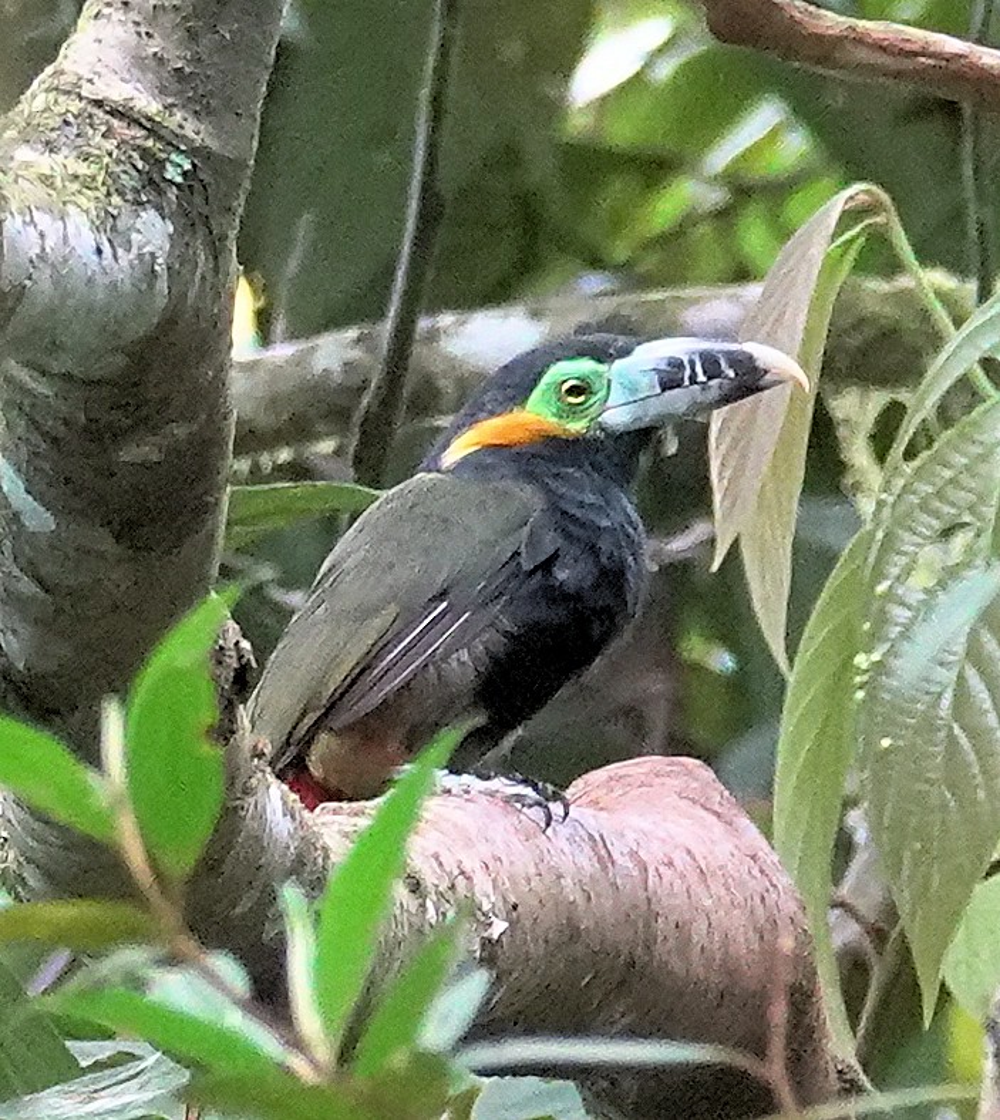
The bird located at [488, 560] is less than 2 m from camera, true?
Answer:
yes
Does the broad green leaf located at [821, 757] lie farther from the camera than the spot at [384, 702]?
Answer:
no
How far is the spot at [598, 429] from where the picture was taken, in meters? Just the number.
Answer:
0.890
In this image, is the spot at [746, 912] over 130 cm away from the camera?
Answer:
no
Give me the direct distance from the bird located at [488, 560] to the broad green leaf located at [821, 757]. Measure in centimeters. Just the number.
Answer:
18.9
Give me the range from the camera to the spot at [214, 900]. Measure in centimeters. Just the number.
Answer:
54.3
